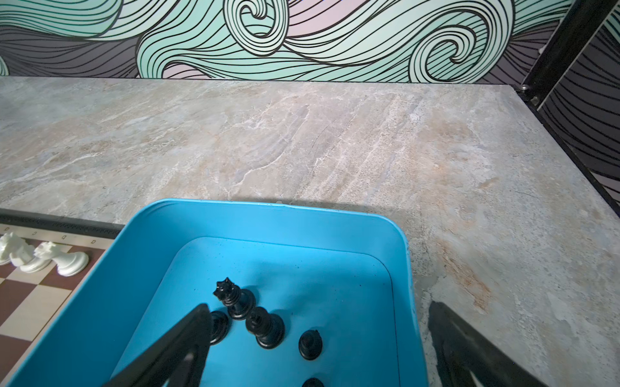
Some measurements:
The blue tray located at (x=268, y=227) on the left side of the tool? Yes
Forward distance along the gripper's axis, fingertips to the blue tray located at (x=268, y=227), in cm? 8.0 cm
